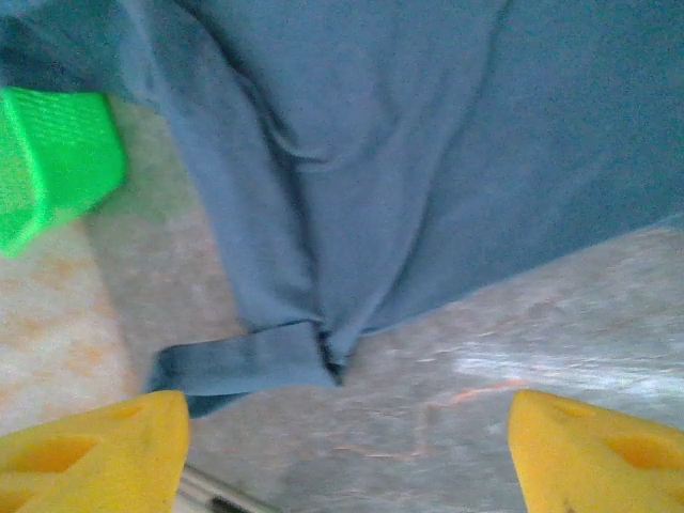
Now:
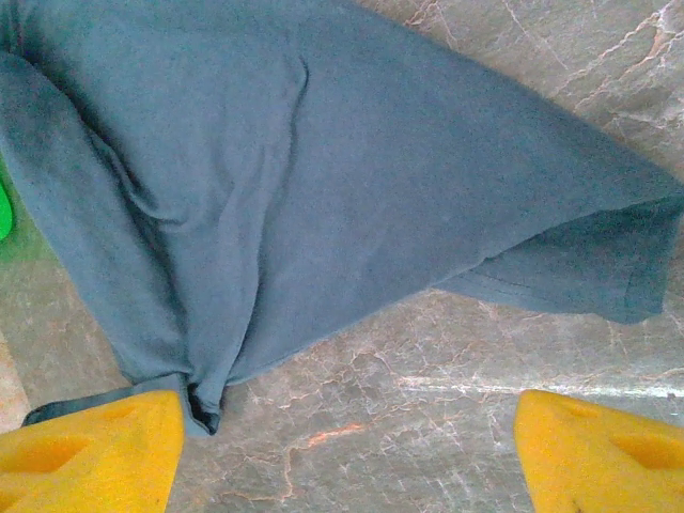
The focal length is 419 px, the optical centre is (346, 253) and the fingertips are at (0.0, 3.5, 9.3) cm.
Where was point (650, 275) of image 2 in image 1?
out of view
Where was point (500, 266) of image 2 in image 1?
out of view
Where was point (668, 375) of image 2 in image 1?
out of view
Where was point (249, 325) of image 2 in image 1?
[402, 270]
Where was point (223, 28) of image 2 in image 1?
out of view
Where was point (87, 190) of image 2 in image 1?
[231, 124]
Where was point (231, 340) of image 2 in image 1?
[374, 287]
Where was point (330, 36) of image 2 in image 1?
out of view
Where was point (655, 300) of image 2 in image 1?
out of view
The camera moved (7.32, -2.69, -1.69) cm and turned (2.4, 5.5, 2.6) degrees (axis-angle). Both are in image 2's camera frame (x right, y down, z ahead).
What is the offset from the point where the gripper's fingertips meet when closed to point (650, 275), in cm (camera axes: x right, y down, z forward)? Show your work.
Match in image 1: out of view, so can't triangulate
Depth by eye ≈ 15.0 cm
Right of the camera = (x − centre x) × depth / focal length = (650 − 346) × 15.0 / 419 = 10.9 cm
Down from the camera = (y − centre y) × depth / focal length = (275 − 253) × 15.0 / 419 = 0.8 cm
Offset = (right, down, depth) − fingertips = (10.9, 0.8, 15.0) − (0.0, 3.5, 9.3) = (10.9, -2.7, 5.7) cm
If I closed now, would that point be between the fingertips? no
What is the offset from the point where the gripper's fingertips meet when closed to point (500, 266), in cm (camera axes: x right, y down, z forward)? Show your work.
Match in image 1: out of view, so can't triangulate
Depth by eye ≈ 18.1 cm
Right of the camera = (x − centre x) × depth / focal length = (500 − 346) × 18.1 / 419 = 6.7 cm
Down from the camera = (y − centre y) × depth / focal length = (266 − 253) × 18.1 / 419 = 0.6 cm
Offset = (right, down, depth) − fingertips = (6.7, 0.6, 18.1) − (0.0, 3.5, 9.3) = (6.7, -2.9, 8.8) cm
If I closed now, would that point be between the fingertips? no
